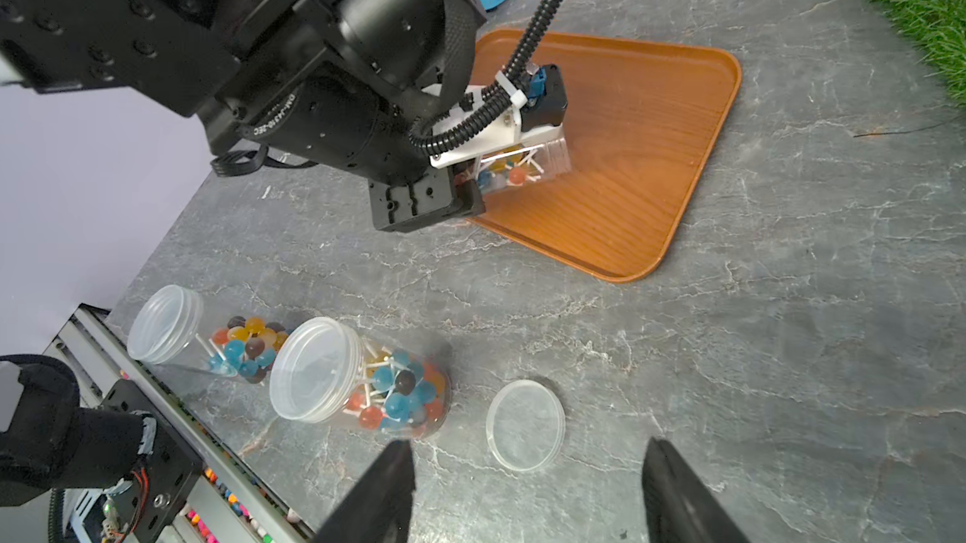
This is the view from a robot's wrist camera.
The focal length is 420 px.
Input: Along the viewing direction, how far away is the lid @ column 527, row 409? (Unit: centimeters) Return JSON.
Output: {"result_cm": 31}
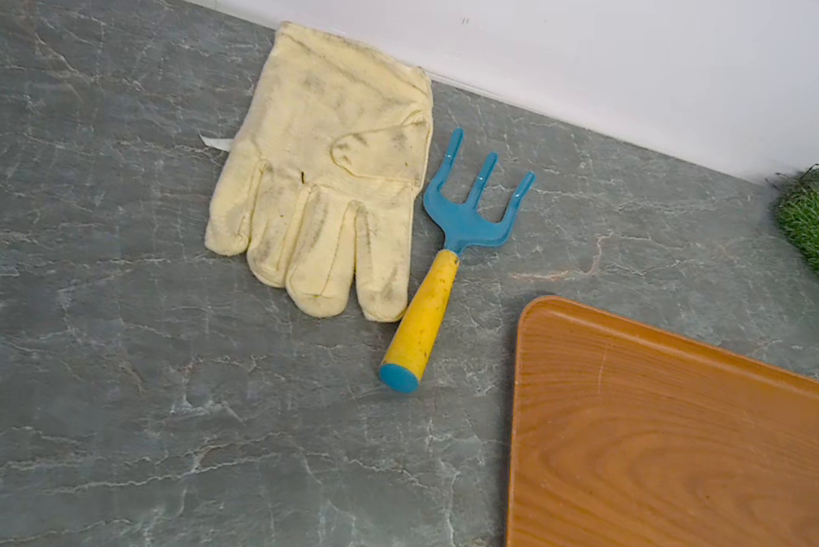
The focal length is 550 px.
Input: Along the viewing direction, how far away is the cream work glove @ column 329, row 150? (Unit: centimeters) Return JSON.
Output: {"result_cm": 40}
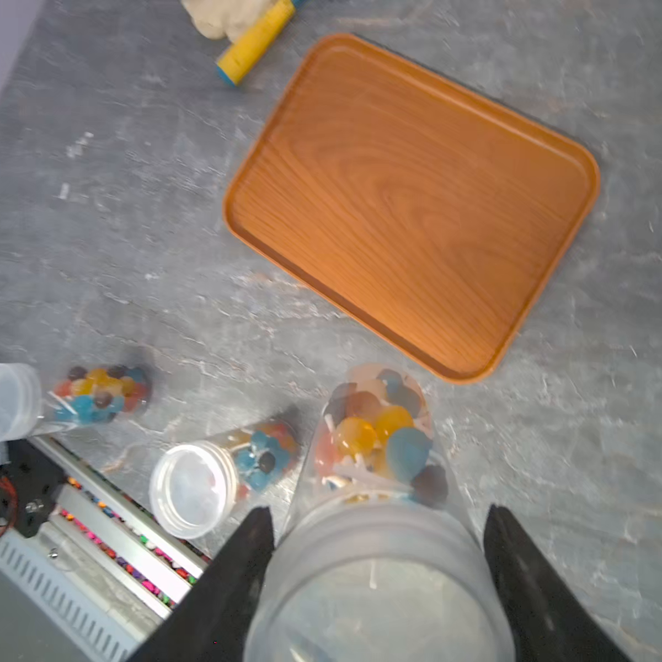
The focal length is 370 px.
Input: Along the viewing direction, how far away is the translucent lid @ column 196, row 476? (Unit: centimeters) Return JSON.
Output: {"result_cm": 24}
